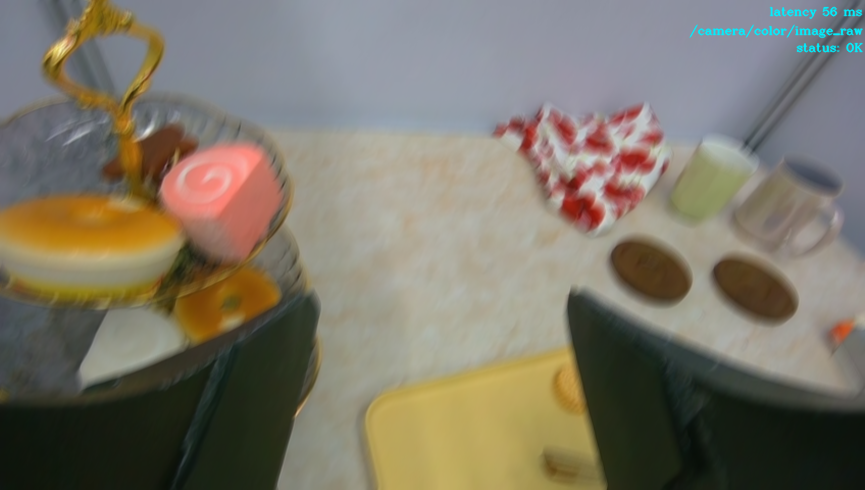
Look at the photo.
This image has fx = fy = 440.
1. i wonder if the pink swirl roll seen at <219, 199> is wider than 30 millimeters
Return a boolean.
True
